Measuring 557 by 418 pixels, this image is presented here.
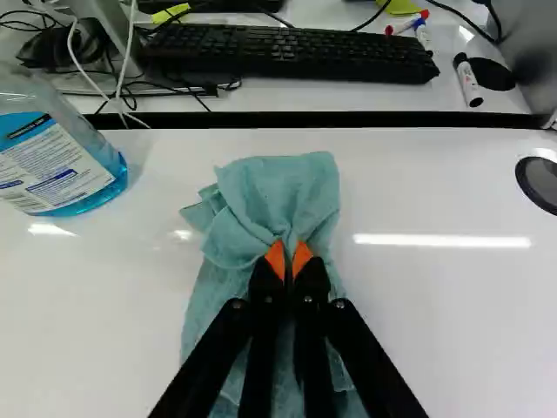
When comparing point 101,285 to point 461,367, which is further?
point 101,285

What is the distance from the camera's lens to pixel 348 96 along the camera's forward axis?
31.1 centimetres

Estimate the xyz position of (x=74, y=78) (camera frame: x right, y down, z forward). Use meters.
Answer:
(-0.333, -0.216, 0.313)

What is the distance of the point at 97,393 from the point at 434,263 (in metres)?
0.318

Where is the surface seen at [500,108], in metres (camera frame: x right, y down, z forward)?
(0.319, -0.161, 0.300)

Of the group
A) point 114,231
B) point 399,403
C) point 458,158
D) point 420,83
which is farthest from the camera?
point 420,83

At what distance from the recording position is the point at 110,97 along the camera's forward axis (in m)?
0.300

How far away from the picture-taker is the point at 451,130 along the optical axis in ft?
0.941

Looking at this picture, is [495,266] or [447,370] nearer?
[447,370]

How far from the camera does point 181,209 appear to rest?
0.216m

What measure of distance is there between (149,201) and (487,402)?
1.214ft

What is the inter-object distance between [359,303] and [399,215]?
0.108 m

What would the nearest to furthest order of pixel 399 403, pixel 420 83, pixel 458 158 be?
1. pixel 399 403
2. pixel 458 158
3. pixel 420 83

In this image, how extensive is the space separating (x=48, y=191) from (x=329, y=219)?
264mm

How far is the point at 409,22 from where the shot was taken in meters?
0.389

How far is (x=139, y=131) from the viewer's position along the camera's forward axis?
28.8cm

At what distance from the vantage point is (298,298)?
0.124 meters

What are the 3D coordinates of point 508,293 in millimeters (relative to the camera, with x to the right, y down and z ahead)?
(214, 74, 195)

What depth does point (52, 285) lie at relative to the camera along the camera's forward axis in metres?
0.195

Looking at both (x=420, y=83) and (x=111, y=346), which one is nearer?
(x=111, y=346)

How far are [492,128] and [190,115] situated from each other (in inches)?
16.91

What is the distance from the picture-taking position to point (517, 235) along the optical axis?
8.66 inches

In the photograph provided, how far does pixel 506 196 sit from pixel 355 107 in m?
0.218
